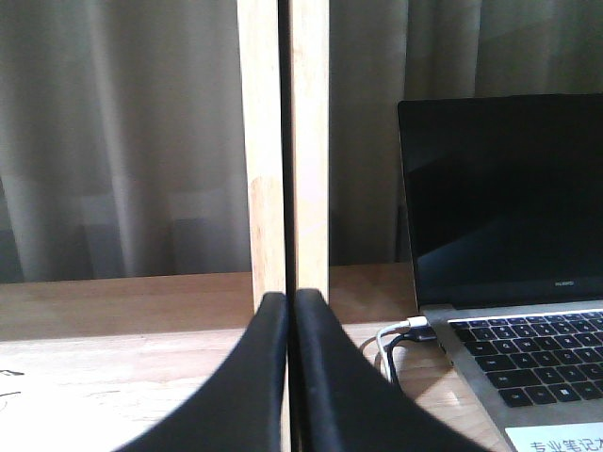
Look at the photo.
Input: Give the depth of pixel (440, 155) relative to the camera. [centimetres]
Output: 48.2 cm
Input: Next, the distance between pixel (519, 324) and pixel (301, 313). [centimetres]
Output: 38.9 cm
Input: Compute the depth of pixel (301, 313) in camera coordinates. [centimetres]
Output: 10.2 cm
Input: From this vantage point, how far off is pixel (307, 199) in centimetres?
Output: 20.9 cm
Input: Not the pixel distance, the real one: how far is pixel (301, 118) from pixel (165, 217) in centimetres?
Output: 45.6 cm
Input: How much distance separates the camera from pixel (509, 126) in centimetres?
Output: 49.0 cm
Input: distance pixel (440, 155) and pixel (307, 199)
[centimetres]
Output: 31.4 cm
